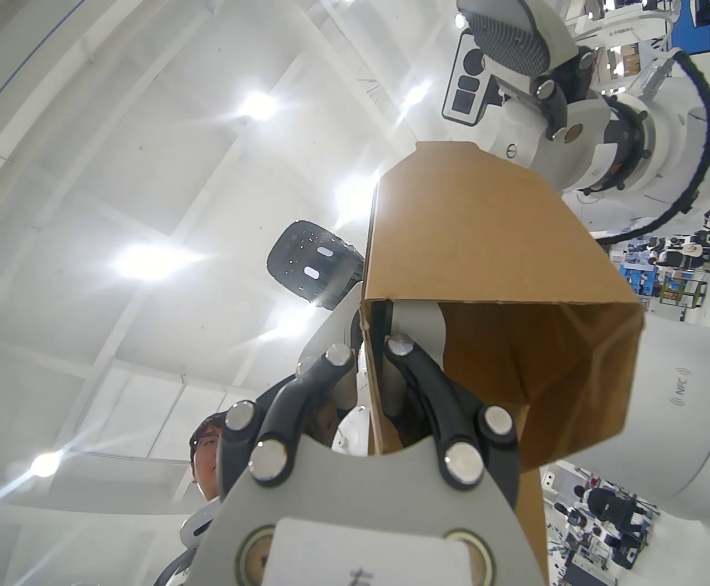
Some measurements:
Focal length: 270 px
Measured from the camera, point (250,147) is 3.6 m away.
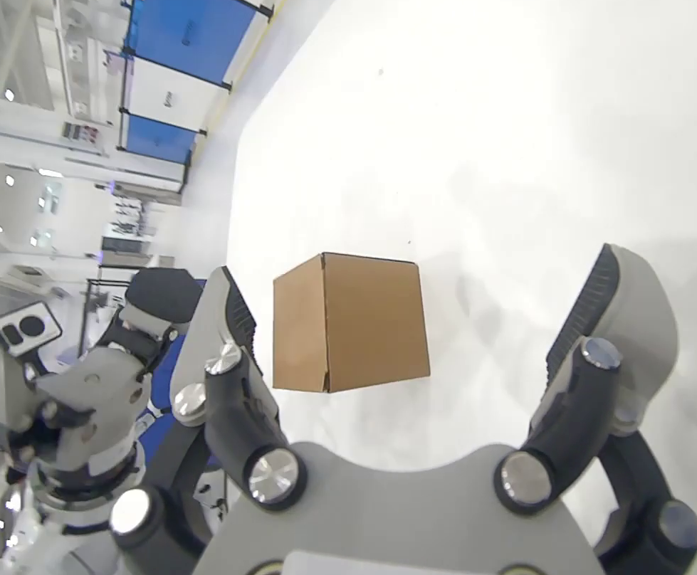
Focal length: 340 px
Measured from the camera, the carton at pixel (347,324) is 0.2 m away.
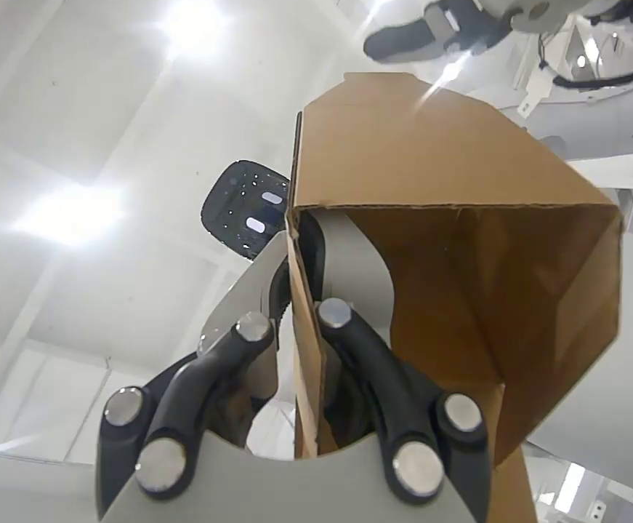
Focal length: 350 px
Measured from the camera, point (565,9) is 0.2 m away.
